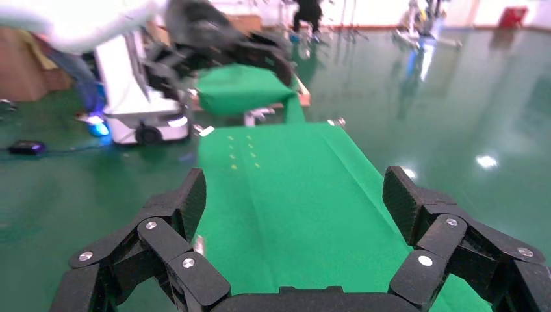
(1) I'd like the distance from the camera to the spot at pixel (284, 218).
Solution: 726 millimeters
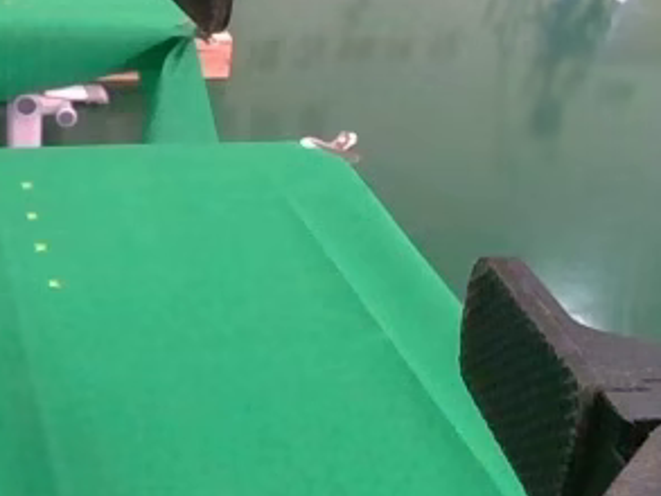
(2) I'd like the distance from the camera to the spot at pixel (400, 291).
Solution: 939 millimeters
